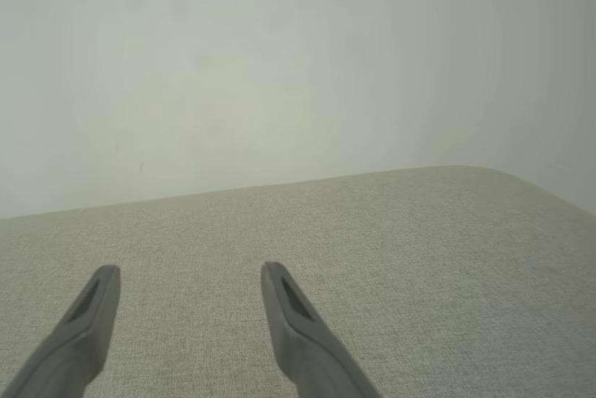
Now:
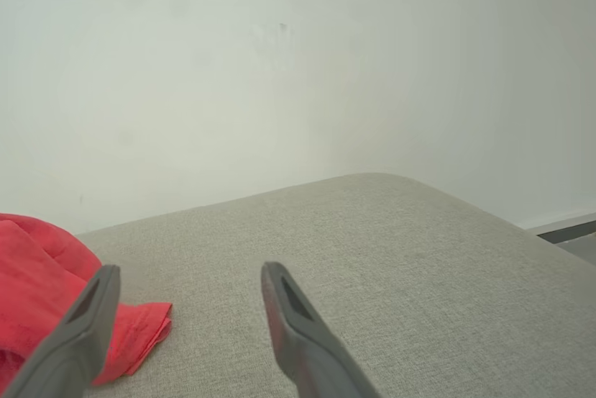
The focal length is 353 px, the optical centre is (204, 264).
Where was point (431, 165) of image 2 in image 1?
[528, 165]
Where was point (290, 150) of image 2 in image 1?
[373, 132]
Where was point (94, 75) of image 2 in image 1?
[170, 31]
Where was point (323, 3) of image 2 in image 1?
out of view
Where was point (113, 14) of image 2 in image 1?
out of view
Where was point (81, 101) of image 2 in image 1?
[153, 59]
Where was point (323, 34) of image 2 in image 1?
[433, 2]
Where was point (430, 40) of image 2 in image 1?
[553, 22]
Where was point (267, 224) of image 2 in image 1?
[357, 212]
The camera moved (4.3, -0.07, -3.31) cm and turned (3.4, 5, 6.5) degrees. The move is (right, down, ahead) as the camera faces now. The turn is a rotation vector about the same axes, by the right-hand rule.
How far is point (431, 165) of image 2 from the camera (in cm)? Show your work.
In image 1: (528, 165)
Lens distortion: too large to triangulate
Depth by eye ≈ 67.1 cm
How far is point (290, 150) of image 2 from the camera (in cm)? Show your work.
In image 1: (373, 132)
Lens distortion: small
Corrected for the turn = (373, 132) rotated by (-3.4, -5, -6.5) degrees = (320, 144)
Shift in x = 320 - 290 = 30 px
Pixels from centre = 320 - 204 = 116 px
Depth = (focal length × move right - pixels from centre × move ahead) / shift = (353 × 4.3 - 116 × (-3.31)) / 30 = (1517.9 - (-383.96)) / 30 = 1901.86 / 30 = 63.4 cm
